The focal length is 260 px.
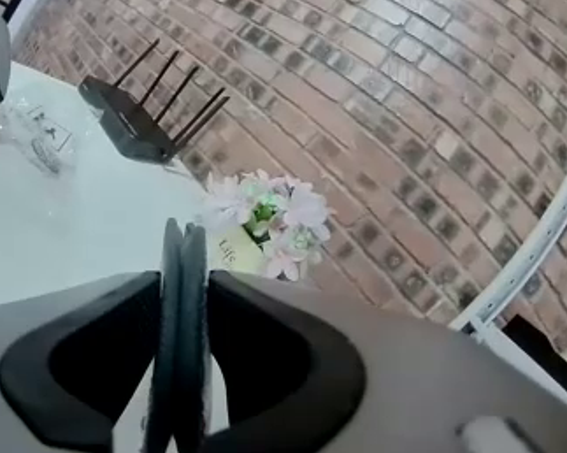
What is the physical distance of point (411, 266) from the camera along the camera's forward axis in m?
0.566

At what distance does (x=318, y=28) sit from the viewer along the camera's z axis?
21.54 inches

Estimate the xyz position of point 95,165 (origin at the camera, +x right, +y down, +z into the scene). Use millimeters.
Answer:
(-283, -80, 328)

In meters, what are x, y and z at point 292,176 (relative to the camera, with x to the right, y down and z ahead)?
(0.022, -0.108, 0.598)

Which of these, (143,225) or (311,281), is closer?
(143,225)

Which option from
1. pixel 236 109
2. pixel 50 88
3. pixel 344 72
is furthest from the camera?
pixel 236 109

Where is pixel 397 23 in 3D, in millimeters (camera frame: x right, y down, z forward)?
(303, -431, 514)

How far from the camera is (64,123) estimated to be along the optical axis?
0.305 meters

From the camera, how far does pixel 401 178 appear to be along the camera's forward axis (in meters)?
0.556

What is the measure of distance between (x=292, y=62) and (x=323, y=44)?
8.8 cm

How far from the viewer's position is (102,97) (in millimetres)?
397

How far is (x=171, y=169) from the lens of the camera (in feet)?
1.821

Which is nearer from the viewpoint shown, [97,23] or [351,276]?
[351,276]

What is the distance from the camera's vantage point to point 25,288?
0.153 meters

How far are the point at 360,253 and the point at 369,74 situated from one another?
1.245ft

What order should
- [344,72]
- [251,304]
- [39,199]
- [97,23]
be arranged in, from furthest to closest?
[97,23] > [344,72] > [39,199] > [251,304]

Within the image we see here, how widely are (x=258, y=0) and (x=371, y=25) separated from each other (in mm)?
312

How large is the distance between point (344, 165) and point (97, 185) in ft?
1.571

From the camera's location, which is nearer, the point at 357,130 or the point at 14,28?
the point at 357,130

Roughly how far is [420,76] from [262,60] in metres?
0.371

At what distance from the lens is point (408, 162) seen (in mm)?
550

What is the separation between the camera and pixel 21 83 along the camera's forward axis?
9.84 inches

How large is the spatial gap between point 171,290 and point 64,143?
1.156 ft
